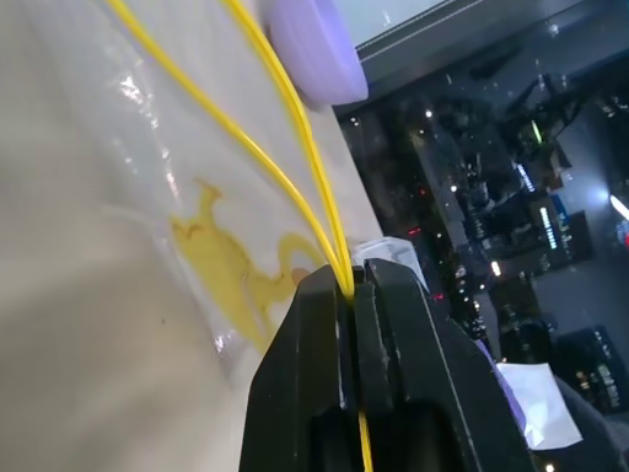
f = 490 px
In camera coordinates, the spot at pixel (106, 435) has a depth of 0.130 meters.
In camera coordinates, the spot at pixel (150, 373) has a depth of 0.153 meters.
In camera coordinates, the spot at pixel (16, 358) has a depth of 0.115 meters.
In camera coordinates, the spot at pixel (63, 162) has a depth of 0.148 meters.
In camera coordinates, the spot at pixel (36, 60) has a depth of 0.151 meters.
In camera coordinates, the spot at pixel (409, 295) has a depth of 0.077 meters.
